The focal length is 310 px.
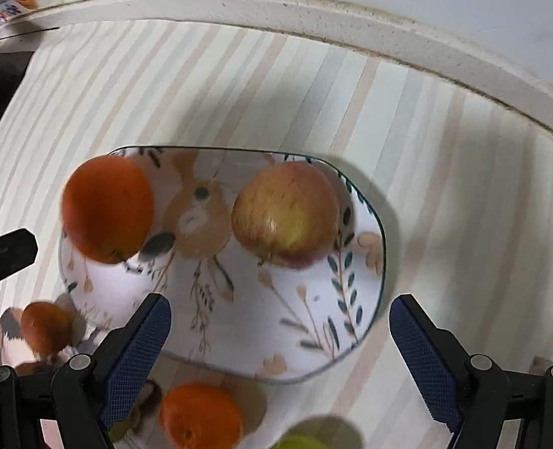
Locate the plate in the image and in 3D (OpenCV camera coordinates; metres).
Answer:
(362, 219), at (0.056, -0.003, 0.199)

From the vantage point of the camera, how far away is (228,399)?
194mm

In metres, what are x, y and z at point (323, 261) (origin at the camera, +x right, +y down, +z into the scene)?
(0.032, 0.026, 0.214)

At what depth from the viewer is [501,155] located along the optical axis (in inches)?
8.25

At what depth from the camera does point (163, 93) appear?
0.280 m

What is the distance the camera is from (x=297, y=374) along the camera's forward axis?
185 mm

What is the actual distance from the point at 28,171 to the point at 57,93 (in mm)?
115

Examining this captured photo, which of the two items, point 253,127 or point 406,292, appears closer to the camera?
point 406,292

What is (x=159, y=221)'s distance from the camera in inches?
9.60

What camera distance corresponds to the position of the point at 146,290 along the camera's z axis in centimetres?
23.5

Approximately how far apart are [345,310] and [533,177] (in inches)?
7.96

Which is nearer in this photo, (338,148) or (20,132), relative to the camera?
(338,148)

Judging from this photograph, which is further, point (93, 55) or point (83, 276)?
point (93, 55)

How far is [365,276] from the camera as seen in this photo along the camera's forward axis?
0.637ft

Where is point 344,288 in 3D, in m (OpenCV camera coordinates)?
(0.046, 0.043, 0.204)

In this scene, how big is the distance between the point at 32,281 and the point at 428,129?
431 mm

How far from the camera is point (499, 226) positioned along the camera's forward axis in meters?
0.201

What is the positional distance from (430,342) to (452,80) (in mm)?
251
